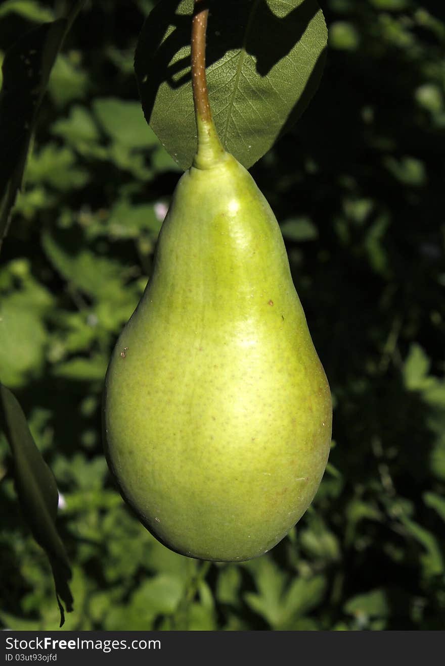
(1) Is the pear near (215,367) more than 0.1m wide, edge to edge? Answer in JSON.
Solution: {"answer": false}
(2) What is the maximum extent of the pear near (215,367)? (in metres) Answer in JSON.
Solution: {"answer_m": 0.145}
